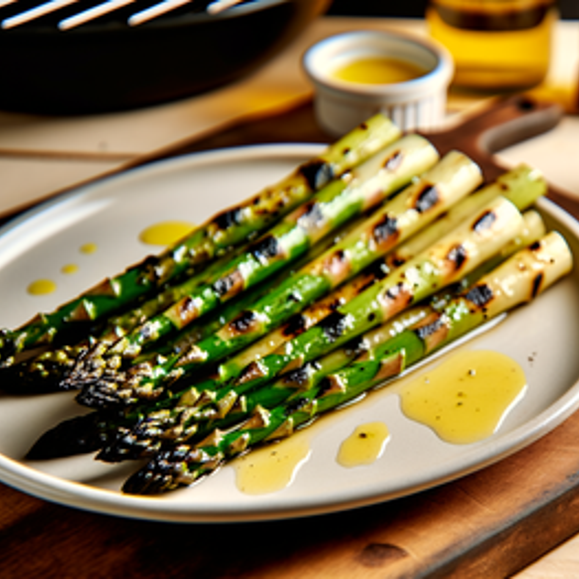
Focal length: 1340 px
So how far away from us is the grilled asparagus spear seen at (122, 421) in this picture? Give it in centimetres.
~39.6 centimetres

